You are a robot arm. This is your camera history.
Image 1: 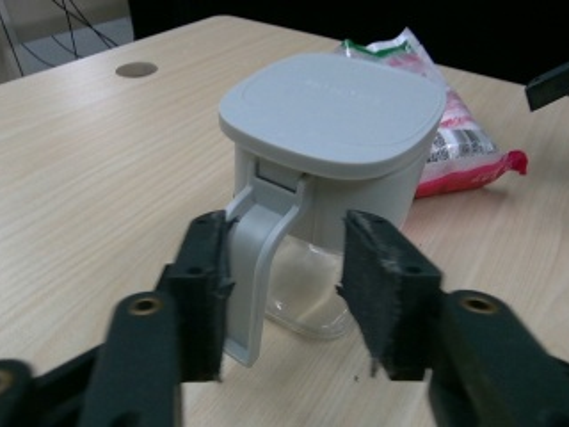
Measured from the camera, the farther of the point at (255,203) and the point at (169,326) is the point at (255,203).
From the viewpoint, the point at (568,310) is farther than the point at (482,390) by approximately 17 centimetres.
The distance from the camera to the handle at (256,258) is 13 centimetres.
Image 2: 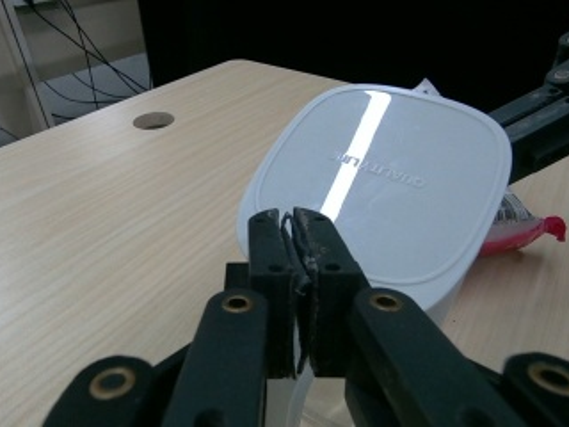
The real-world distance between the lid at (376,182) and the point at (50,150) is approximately 39 centimetres.
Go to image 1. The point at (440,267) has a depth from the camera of 24 centimetres.
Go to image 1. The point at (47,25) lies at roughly 141 centimetres from the camera.
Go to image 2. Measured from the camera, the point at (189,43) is 123 centimetres away.
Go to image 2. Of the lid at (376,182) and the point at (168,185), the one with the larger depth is the point at (168,185).
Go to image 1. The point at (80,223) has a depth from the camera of 25 centimetres.
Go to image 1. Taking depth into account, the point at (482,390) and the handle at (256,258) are 8 centimetres apart.
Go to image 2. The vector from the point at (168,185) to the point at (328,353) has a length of 30 centimetres.
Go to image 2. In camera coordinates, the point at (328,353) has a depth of 8 centimetres.
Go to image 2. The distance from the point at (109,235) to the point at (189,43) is 111 centimetres.
